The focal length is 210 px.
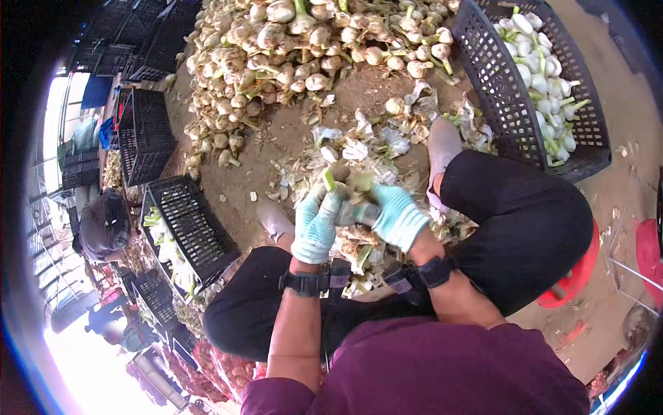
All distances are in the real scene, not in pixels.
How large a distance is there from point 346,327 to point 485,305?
324 millimetres

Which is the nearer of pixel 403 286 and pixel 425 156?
pixel 403 286

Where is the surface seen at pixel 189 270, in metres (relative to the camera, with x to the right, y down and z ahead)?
(-0.560, 0.197, 0.564)

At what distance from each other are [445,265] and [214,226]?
80.9 cm

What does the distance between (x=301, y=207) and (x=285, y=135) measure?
1.321ft

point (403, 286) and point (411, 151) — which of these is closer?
point (403, 286)

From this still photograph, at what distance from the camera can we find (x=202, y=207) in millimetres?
716

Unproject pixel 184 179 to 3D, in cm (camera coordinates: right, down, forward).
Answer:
(-71.2, -14.5, 69.3)

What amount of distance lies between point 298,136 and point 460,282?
545mm

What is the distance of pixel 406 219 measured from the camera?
259 mm

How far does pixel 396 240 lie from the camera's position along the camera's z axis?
26.0 cm

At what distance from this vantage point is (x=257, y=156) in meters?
0.625

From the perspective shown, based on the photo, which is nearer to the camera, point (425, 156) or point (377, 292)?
point (377, 292)

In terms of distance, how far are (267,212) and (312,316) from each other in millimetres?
420

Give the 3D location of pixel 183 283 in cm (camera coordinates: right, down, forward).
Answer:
(-62.9, 26.3, 58.3)

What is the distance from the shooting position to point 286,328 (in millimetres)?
266

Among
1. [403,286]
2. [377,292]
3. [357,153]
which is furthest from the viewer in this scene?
[357,153]

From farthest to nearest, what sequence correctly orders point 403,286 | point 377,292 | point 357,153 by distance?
point 357,153
point 377,292
point 403,286

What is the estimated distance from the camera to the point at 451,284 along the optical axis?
0.248 m

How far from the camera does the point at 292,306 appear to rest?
0.272 metres

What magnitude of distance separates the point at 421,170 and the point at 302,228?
391mm

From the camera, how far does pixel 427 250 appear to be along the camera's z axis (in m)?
0.250

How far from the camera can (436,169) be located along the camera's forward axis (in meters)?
0.467
